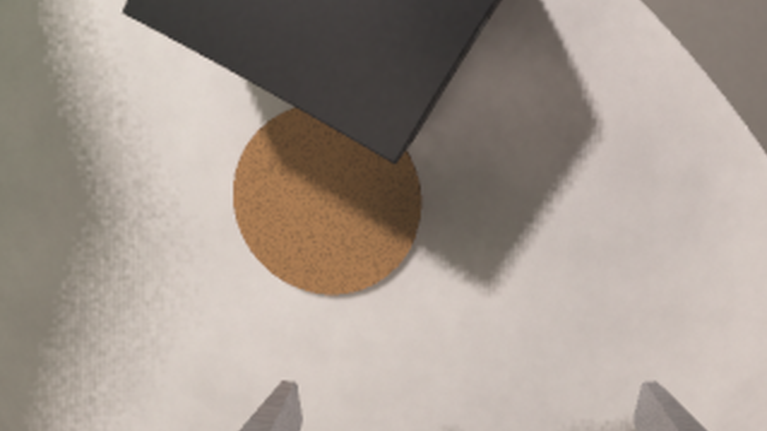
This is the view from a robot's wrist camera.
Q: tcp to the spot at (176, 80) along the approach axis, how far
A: 4in
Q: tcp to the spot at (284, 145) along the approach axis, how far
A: 4in
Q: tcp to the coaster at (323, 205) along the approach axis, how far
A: 4in
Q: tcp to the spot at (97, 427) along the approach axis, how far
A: 4in
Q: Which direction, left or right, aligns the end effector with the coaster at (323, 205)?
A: left
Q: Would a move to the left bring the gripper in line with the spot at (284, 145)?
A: yes
